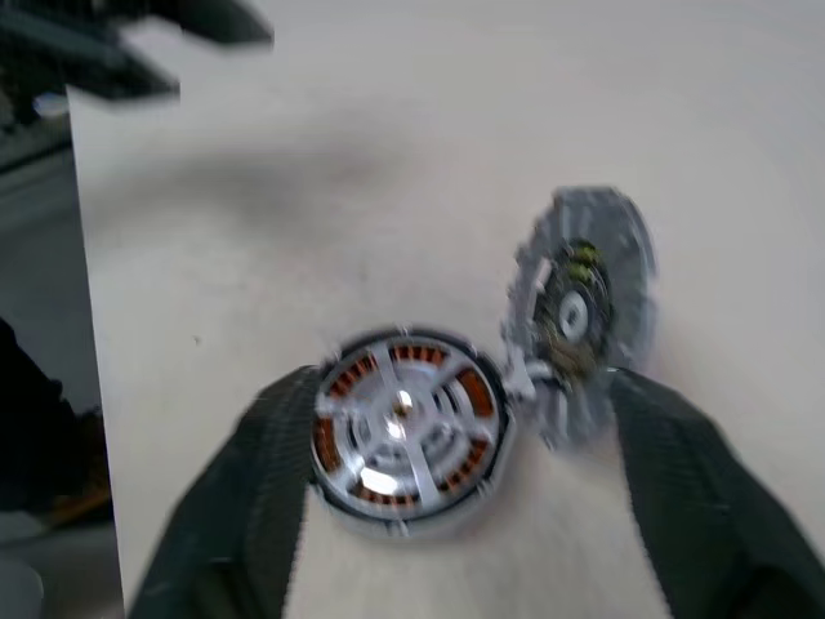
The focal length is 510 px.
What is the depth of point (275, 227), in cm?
33.5
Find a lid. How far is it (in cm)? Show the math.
Pixel: (580, 315)
Opposite edges: (555, 448), (603, 187)
Size in the image = √((603 - 555)² + (448 - 187)²) = 265 px
Actual size ≈ 8.8 cm
Depth = focal length × actual size / size in the image = 510 × 8.8 / 265 = 16.9 cm
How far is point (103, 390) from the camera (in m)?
0.26
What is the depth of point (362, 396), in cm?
20.7
